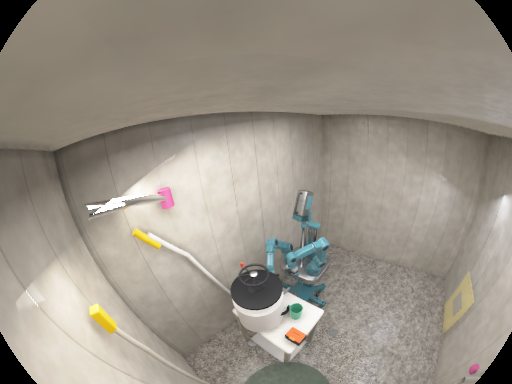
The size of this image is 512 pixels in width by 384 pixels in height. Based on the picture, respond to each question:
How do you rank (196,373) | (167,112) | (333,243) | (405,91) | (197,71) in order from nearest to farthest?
(197,71), (405,91), (167,112), (196,373), (333,243)

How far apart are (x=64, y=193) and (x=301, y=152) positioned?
239.3 centimetres

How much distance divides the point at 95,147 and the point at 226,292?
5.775 ft

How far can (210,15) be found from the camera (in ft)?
0.43

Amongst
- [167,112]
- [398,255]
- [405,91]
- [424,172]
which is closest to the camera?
[405,91]

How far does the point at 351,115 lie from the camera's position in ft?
7.00

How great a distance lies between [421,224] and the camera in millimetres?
1764

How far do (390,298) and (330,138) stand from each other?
261.7 centimetres

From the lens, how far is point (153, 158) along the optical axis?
0.97 meters

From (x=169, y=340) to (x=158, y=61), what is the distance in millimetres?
2122

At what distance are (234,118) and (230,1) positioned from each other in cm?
132.3

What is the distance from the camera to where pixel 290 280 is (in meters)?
2.45

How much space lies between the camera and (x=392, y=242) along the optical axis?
7.181 ft

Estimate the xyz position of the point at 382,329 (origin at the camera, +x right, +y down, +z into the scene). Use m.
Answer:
(1.561, 1.696, 1.281)

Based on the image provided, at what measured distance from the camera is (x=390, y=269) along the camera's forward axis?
6.991 ft

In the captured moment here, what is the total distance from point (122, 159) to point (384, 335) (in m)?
3.06

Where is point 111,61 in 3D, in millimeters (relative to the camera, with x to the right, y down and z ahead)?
(-225, -203, 151)

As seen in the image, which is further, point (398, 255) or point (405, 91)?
point (398, 255)

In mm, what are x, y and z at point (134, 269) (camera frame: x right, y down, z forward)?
(-861, 549, 952)

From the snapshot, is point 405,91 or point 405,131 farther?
point 405,131

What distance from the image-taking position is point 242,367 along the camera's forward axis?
4.013 ft

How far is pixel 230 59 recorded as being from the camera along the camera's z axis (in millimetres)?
290

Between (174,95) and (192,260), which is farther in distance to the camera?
(192,260)
